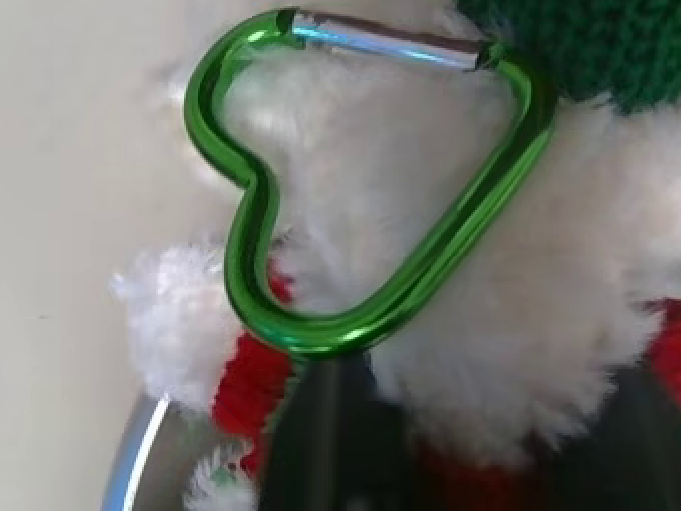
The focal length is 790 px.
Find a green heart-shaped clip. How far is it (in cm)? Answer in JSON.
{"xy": [312, 336], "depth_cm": 7.6}
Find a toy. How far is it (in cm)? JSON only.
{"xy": [666, 162], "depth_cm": 8.0}
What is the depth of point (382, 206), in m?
0.080
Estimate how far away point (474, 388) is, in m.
0.075
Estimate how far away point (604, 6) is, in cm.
7.8
